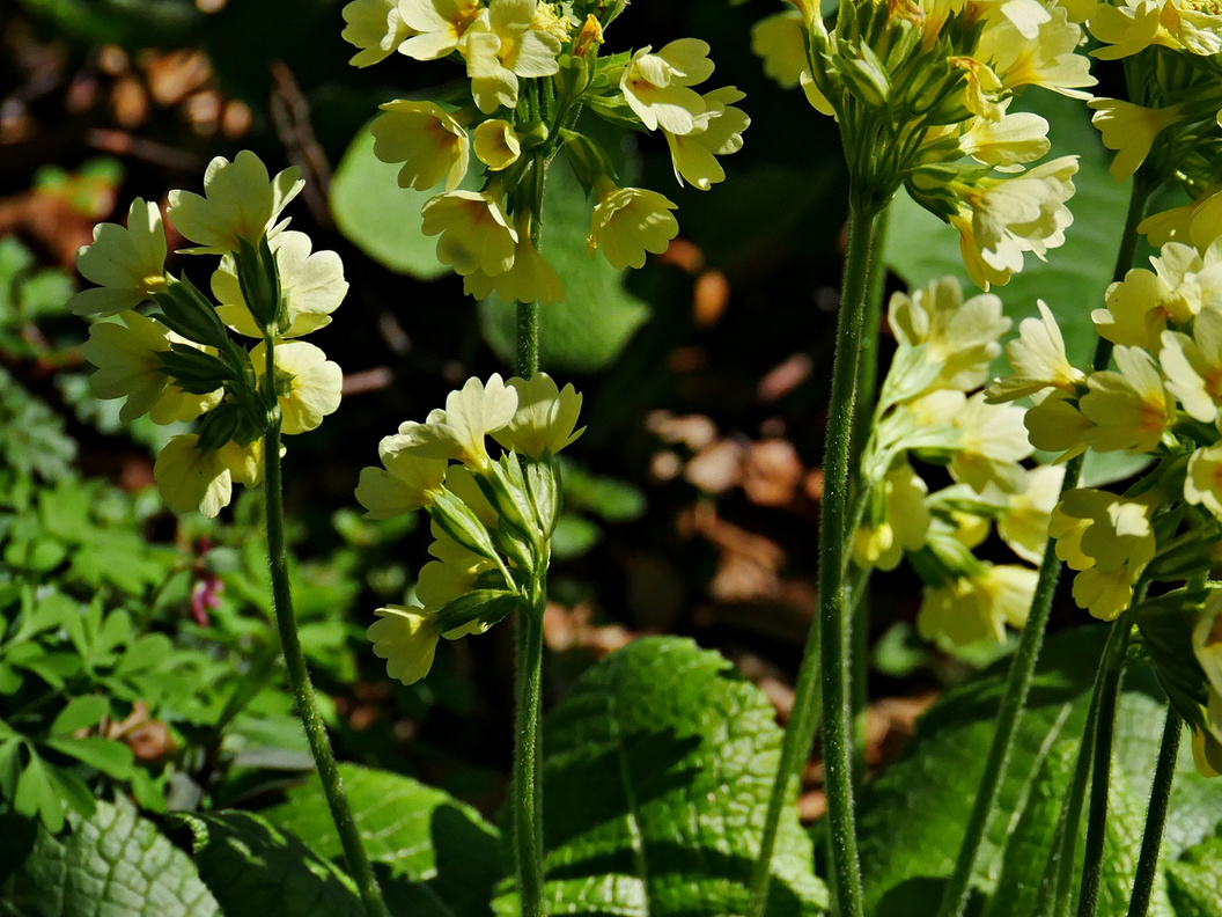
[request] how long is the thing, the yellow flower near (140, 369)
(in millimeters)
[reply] 21
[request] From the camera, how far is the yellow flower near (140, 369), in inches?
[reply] 14.3
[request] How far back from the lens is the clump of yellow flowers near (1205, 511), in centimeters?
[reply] 33.5
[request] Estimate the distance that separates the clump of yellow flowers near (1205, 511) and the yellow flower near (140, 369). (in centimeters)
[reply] 16.4
